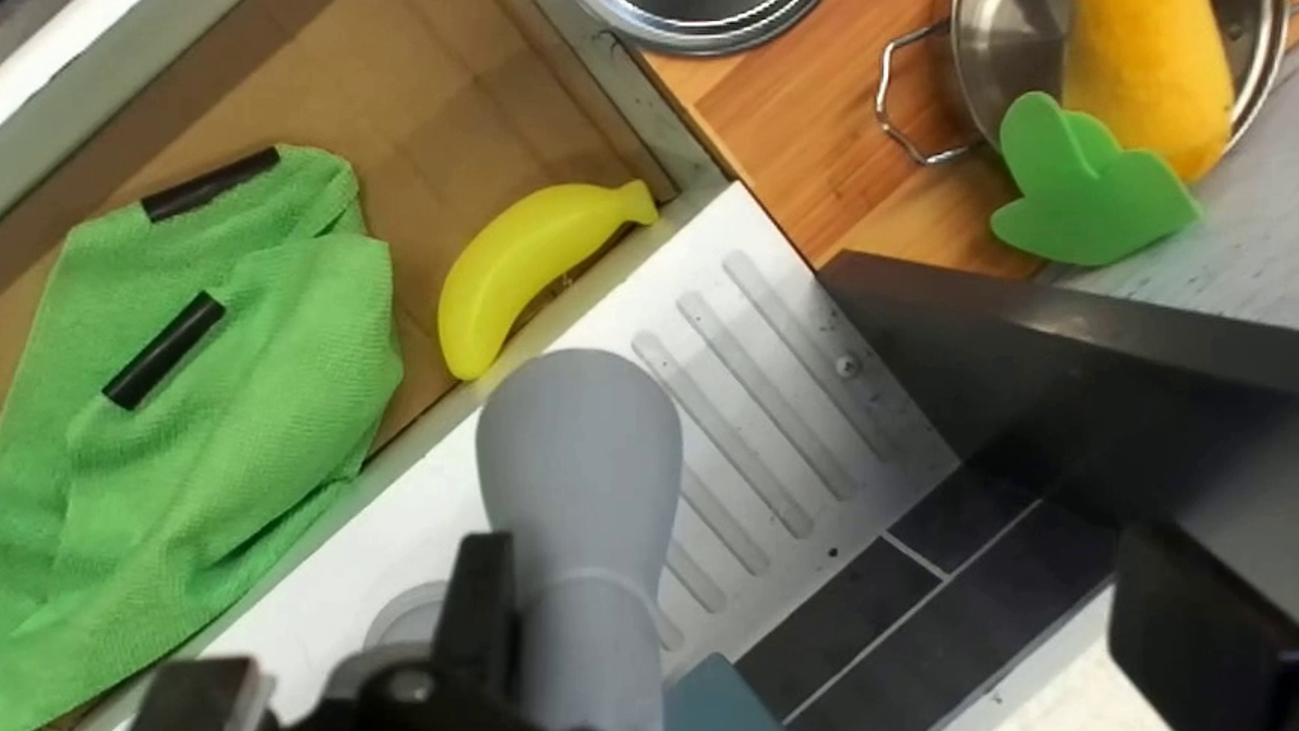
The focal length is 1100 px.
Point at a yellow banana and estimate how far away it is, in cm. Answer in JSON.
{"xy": [531, 266], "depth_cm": 40.8}
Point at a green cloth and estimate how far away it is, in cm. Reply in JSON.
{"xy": [231, 401], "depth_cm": 37.6}
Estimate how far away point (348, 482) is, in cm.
42.4
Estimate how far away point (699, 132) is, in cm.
33.2
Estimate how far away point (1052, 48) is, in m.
0.310
